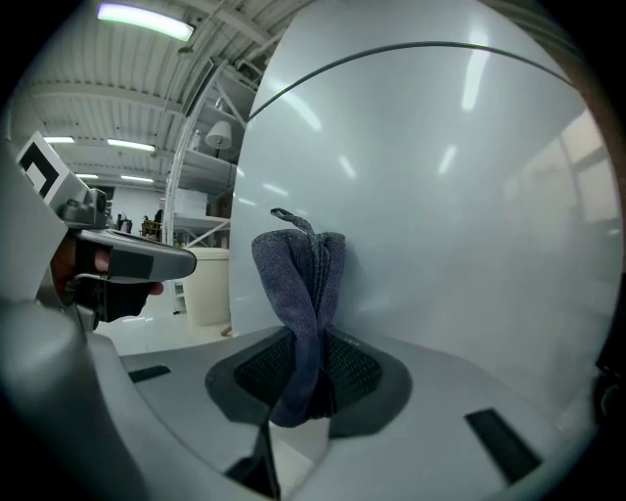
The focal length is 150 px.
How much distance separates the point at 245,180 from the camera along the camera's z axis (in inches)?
7.65

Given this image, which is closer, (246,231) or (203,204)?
(246,231)

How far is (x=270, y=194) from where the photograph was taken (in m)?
0.160

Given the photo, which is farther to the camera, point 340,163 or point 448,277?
point 340,163

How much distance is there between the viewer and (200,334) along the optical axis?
1.820 feet

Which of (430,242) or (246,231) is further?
(246,231)

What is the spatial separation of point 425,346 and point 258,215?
0.669 feet

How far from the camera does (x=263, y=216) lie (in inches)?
6.54

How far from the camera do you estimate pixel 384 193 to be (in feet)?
0.306

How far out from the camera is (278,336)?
0.087m

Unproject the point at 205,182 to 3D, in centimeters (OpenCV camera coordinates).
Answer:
(-99.2, -66.2, 113.2)

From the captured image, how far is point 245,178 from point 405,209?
0.210m

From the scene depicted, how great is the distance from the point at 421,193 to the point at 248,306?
0.224 meters

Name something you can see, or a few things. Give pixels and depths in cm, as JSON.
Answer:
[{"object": "folded grey-blue cloth", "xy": [301, 293], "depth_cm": 9.6}]

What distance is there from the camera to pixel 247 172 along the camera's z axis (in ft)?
0.625

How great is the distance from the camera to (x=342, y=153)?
109mm

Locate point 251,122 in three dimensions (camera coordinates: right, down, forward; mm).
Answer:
(-104, -226, 196)

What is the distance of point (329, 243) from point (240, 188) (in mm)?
182
